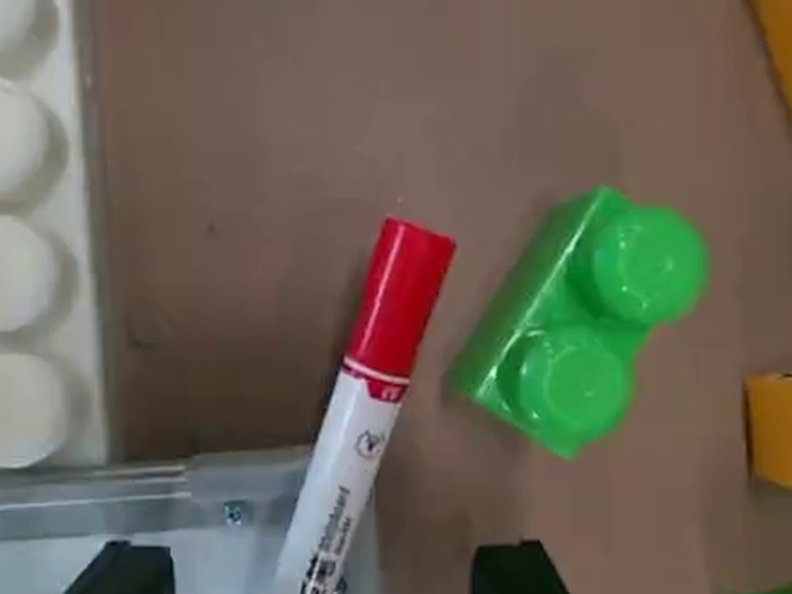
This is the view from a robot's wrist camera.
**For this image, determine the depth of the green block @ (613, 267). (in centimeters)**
About 15.4 centimeters from the camera.

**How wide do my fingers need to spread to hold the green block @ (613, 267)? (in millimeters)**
Looks like 58 millimeters.

